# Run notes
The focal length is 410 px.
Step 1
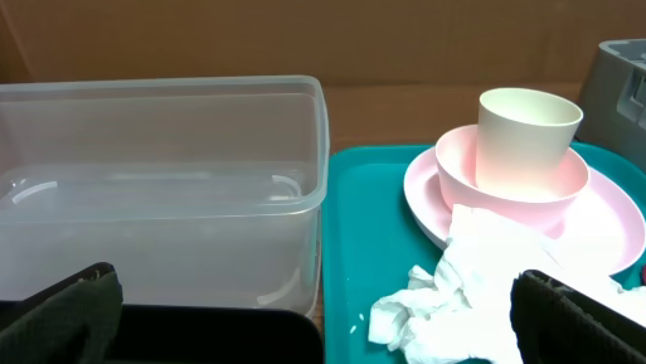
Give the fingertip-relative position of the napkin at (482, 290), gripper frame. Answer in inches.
4.0 inches to the right, 4.7 inches down, 4.5 inches forward
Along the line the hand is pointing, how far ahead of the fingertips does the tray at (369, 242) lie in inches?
roughly 7.5 inches
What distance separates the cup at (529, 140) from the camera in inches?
roughly 12.3 inches
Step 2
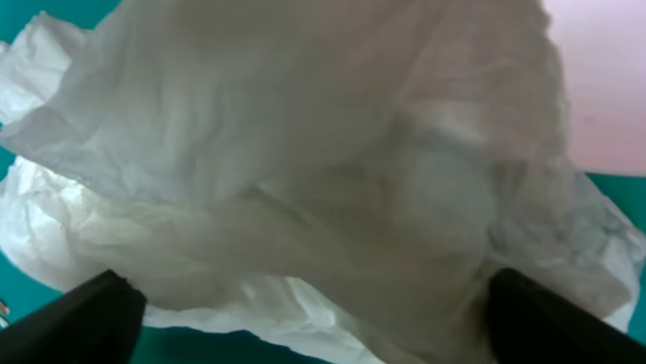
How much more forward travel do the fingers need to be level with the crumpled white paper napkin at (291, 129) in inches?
roughly 0.4 inches
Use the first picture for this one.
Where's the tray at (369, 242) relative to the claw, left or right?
right
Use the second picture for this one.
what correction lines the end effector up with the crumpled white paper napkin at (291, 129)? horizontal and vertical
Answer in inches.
0.2 inches to the left, 1.4 inches up
